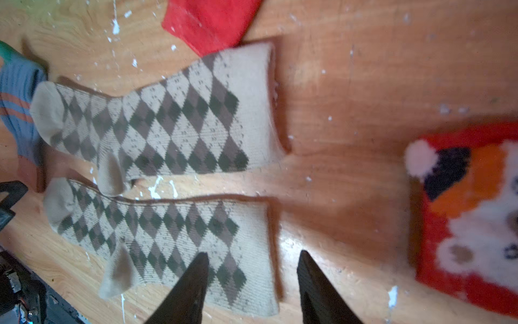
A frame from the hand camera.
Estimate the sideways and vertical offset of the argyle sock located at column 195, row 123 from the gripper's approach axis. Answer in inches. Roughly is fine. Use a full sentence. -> The in-plane displacement from the gripper axis to the argyle sock located at column 195, row 123 amounts to 2 in left and 2 in up.
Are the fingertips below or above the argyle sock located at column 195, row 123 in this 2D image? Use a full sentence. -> In the 2D image, the fingertips are below the argyle sock located at column 195, row 123.
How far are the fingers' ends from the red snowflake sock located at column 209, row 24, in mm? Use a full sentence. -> The distance separating the red snowflake sock located at column 209, row 24 from the fingertips is 149 mm.
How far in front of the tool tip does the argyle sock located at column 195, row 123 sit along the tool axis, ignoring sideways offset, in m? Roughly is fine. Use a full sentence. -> In the pointing direction, the distance still to close between the jaws and the argyle sock located at column 195, row 123 is 0.08 m.
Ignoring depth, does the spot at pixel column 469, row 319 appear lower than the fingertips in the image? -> Yes.
